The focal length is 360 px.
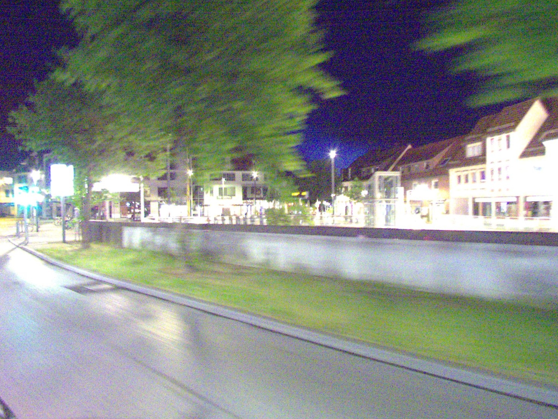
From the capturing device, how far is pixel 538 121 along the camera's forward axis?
111 ft

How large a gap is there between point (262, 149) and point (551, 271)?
5.03 m

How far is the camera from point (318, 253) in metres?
7.60

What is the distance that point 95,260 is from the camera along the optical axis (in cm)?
922

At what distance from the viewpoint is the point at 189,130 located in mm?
7858

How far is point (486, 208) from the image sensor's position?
1638 inches

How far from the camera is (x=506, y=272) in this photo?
554 cm

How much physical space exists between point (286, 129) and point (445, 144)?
4503 centimetres

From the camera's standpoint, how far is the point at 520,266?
17.8 feet

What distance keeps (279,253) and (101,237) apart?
10855mm

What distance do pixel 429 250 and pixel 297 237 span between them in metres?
2.79

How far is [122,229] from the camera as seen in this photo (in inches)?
552

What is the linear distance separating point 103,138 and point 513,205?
40.1 metres

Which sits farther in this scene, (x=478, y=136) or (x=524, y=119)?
(x=478, y=136)

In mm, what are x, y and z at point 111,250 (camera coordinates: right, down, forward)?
(-5402, 1267, 11311)

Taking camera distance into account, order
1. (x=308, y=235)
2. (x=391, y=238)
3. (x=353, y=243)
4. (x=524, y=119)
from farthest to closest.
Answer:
1. (x=524, y=119)
2. (x=308, y=235)
3. (x=353, y=243)
4. (x=391, y=238)

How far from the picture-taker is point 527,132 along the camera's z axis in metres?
33.7

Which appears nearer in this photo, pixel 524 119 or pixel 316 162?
pixel 524 119

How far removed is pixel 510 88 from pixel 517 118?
36.1 metres

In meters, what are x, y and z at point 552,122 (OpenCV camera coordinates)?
(24.19, -7.46, 32.78)

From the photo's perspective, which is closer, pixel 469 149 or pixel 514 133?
pixel 514 133

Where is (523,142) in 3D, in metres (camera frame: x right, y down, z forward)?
(22.28, -5.90, 33.56)

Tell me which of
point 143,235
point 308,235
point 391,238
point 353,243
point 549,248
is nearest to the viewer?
point 549,248
